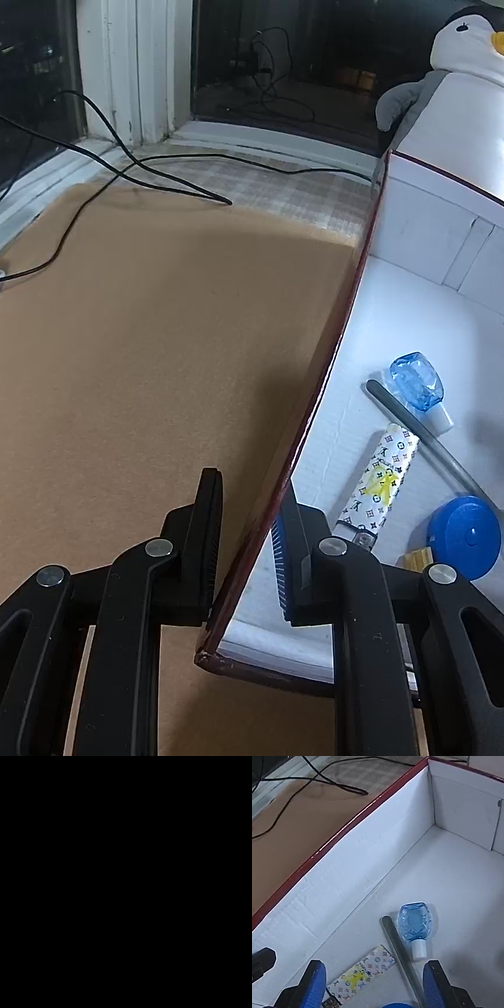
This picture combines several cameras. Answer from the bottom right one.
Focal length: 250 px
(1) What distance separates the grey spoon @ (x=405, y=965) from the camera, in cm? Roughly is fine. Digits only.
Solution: 22
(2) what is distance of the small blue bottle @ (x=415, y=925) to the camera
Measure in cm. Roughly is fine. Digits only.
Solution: 23
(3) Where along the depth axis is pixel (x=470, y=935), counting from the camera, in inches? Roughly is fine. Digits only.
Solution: 9
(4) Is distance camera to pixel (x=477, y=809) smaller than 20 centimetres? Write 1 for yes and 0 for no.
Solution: 0
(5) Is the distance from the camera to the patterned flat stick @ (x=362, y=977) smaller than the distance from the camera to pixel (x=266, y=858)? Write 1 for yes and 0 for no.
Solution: 1
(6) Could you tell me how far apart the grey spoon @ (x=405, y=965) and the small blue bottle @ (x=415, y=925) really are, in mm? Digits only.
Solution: 40
